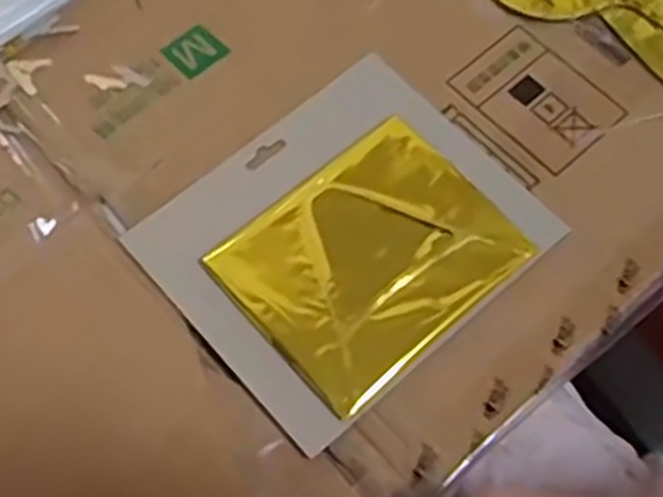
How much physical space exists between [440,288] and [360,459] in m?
0.100

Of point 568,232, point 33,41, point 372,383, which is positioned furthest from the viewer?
point 33,41

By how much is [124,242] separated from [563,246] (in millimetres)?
246

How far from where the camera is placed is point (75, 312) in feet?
1.569

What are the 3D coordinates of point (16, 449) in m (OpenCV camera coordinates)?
(-0.158, 0.101, 0.444)

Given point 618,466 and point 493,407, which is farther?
point 618,466

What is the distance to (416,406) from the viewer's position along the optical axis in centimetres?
45.3

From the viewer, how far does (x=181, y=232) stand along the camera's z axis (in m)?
0.497

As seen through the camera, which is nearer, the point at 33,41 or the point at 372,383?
the point at 372,383

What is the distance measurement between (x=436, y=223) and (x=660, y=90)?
17.4 cm

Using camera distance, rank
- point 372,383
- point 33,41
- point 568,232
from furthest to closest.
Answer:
point 33,41 → point 568,232 → point 372,383

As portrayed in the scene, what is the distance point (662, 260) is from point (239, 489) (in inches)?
10.33

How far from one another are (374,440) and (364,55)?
0.766 ft

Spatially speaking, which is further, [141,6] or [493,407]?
[141,6]

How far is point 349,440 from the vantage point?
0.447 meters

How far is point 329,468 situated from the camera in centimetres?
44.1

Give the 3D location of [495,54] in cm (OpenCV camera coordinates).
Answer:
(10.2, -12.1, 54.8)

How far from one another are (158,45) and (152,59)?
13 millimetres

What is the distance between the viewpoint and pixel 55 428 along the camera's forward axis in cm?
44.9

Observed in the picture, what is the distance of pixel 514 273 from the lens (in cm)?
48.0

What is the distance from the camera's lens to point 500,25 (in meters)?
0.557

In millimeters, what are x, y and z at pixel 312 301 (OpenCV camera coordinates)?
(-10, 28, 466)

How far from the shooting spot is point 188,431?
44.8cm
